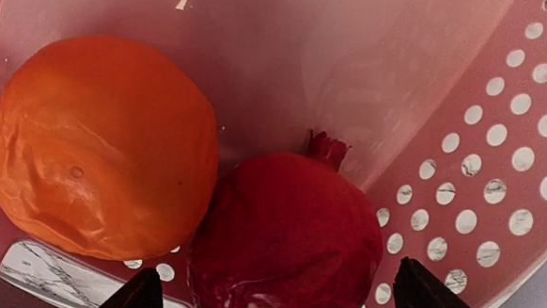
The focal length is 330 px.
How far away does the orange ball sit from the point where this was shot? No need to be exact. about 0.07 m
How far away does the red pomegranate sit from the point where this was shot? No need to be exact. about 0.09 m
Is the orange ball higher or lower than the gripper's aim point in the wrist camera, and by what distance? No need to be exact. 0.05 m up
